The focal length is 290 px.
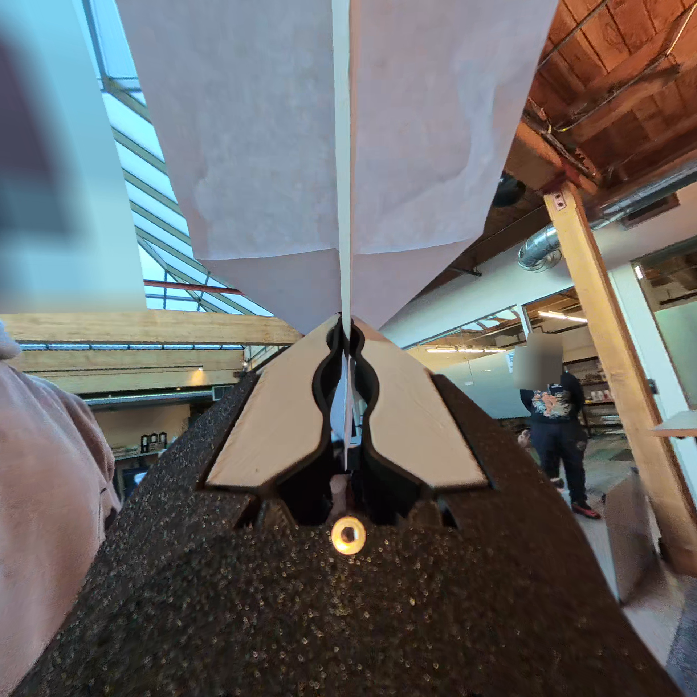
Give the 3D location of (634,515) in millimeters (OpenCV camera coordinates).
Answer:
(1878, 1094, 1919)

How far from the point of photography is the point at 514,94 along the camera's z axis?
0.10m

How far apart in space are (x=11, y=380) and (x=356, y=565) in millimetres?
374

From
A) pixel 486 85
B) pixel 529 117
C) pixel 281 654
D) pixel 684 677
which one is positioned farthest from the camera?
pixel 529 117

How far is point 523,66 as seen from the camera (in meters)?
0.09

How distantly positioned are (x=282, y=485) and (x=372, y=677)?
1.36 inches

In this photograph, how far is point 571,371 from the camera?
4.01 metres

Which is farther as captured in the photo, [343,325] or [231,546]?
[343,325]

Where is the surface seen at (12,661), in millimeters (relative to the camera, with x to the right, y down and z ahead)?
(-215, 200, 187)

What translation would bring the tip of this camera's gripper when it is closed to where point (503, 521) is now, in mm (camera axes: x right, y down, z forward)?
(31, 49, -95)

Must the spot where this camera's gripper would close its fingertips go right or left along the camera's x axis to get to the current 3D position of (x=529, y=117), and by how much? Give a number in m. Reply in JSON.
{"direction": "right", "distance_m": 1.224}

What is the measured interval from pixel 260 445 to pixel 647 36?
3.48 m

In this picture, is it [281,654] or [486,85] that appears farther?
[486,85]

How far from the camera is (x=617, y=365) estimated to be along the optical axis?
2089 millimetres

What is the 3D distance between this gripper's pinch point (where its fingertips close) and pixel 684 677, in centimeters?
228.2

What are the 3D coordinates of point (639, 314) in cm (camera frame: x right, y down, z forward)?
(295.3, -34.5, 297.2)

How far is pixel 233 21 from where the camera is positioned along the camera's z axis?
9.4cm

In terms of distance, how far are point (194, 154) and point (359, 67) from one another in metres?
0.07

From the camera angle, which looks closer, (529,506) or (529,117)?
(529,506)

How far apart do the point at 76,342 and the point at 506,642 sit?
225.82 inches

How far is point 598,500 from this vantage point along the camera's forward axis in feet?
10.44

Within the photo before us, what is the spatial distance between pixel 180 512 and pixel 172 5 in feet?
0.47

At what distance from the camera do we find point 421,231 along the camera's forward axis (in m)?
0.14

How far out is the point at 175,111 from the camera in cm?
11.2

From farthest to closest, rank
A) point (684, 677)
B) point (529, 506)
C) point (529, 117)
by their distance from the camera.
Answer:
point (529, 117) > point (684, 677) > point (529, 506)

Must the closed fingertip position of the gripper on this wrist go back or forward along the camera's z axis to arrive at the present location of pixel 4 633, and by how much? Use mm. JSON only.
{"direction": "forward", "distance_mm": 40}

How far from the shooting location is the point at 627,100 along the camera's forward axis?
2100 millimetres
